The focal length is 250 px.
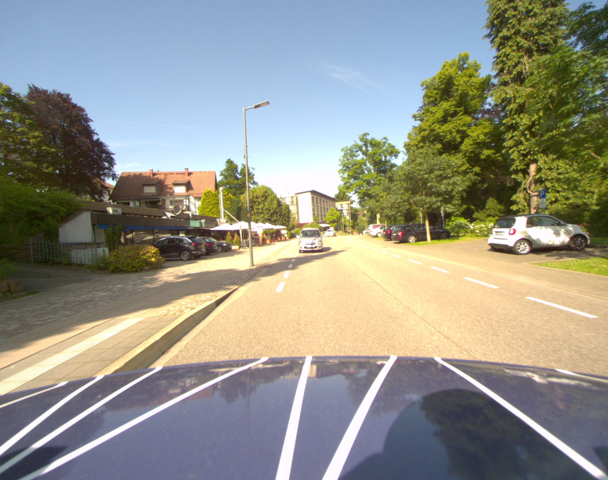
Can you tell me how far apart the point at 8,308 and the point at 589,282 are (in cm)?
1411

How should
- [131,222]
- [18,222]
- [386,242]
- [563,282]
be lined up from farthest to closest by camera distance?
[386,242], [131,222], [18,222], [563,282]

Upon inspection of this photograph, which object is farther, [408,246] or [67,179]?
[67,179]

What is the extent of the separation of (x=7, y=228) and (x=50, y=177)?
2964 centimetres

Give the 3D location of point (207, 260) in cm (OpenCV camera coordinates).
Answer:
(-628, 127, 1639)

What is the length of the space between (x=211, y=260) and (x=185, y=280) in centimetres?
695

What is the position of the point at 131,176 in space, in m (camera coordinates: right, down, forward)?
(-35.11, -13.02, 51.11)

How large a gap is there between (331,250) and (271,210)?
29.1 metres

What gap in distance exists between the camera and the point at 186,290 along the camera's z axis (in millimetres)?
7488

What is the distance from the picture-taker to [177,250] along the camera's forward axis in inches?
599

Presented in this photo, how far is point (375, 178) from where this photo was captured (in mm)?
41423

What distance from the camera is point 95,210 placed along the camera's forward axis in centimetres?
1799

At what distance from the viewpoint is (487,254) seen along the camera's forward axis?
11.1 metres

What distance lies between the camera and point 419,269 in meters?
9.20

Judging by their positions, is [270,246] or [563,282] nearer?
[563,282]

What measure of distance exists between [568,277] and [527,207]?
22.3 m

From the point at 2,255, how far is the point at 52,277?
362 centimetres

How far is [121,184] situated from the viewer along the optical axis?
49.2m

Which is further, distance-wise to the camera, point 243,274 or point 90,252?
point 90,252

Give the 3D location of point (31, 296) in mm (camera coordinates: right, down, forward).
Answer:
(-7810, 1618, 7400)

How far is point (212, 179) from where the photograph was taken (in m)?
53.7

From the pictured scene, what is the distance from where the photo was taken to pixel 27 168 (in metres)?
30.0

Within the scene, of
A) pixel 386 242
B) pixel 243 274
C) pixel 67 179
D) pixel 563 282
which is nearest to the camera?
pixel 563 282
